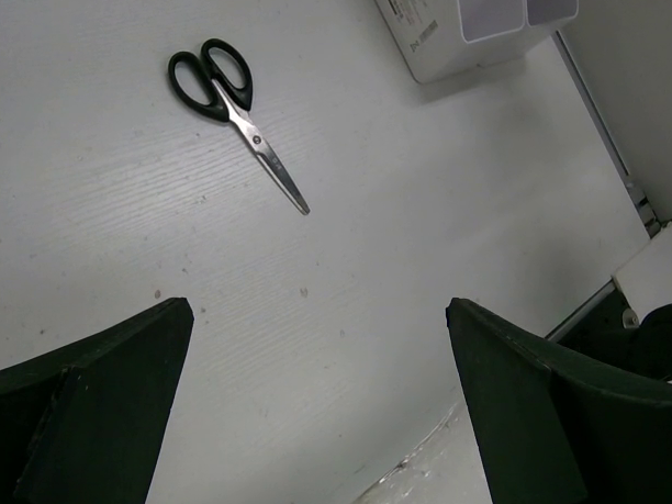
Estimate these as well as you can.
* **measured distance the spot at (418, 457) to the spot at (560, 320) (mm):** 224
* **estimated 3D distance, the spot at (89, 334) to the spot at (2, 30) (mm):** 212
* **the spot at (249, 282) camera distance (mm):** 324
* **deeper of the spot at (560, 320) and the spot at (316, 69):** spot at (560, 320)
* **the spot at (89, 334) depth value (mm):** 273
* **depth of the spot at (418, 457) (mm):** 351
